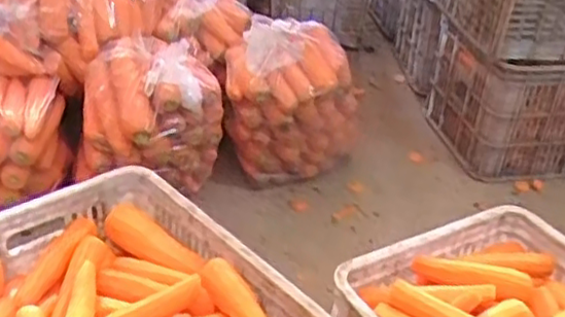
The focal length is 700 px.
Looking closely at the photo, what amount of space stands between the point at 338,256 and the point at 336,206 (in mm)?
190

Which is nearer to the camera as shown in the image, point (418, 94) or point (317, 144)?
point (317, 144)

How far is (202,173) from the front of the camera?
1462mm

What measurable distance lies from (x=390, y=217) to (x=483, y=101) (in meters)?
0.359

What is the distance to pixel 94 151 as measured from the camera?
1.348 m

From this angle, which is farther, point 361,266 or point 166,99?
point 166,99

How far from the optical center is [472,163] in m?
1.698

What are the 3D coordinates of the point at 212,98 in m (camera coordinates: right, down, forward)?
(-0.137, -0.118, 1.373)

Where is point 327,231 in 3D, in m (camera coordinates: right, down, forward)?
(0.093, 0.150, 1.443)

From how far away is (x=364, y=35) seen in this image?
284.0 centimetres

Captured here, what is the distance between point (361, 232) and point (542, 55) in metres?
0.568

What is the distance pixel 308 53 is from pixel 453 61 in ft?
1.991

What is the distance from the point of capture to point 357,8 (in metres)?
2.874

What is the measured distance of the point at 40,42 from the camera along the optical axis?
54.95 inches

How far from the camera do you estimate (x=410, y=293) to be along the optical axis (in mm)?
850

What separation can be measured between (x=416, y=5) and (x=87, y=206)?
154.2 cm

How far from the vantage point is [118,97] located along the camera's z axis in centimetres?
130.3

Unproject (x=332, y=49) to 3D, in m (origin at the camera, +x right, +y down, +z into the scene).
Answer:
(0.109, -0.234, 1.513)

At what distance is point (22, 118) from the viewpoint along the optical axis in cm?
131.2

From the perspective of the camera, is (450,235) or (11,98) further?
(11,98)

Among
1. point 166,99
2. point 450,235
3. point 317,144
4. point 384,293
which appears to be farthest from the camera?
point 317,144

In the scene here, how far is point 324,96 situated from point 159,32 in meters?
0.475

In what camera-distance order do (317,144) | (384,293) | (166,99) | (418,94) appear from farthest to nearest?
(418,94) > (317,144) > (166,99) > (384,293)
